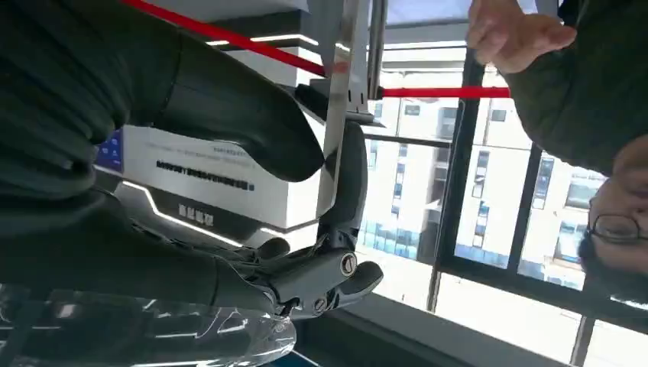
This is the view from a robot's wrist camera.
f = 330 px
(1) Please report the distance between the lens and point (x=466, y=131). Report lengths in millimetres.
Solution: approx. 3206 mm
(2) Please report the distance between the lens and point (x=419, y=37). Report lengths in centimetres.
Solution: approx. 318.7 cm
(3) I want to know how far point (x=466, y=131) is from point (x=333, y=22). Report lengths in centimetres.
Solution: approx. 237.2 cm
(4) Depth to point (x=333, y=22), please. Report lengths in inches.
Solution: approx. 49.4 in
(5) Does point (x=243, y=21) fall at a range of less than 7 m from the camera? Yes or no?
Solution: yes
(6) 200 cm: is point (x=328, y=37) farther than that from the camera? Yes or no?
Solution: no
